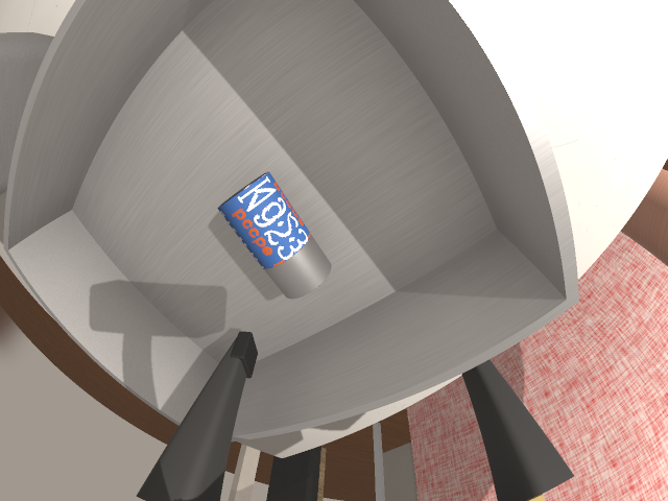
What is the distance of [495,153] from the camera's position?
0.239ft

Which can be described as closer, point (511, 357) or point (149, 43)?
point (149, 43)

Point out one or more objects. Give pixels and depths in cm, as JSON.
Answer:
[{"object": "bin", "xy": [354, 154], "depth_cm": 11.0}, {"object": "battery", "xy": [277, 237], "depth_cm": 10.2}]

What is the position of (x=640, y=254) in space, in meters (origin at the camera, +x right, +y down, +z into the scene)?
(0.544, 0.006, 0.261)

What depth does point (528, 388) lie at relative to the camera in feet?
1.140

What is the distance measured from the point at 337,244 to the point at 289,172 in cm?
4.1

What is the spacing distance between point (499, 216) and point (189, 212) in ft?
0.491

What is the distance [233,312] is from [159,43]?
0.496 ft

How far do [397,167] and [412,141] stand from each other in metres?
0.013

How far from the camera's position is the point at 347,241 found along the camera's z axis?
13.0 cm

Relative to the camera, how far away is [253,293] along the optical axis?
0.147 m

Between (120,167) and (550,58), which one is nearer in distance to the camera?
(550,58)

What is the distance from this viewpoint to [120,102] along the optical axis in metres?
0.093

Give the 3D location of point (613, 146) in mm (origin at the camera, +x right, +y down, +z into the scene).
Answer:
(170, -63, 94)

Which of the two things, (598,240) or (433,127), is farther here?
(598,240)

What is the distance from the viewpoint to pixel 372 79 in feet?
0.310

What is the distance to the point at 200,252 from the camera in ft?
0.445

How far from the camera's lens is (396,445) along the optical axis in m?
2.096
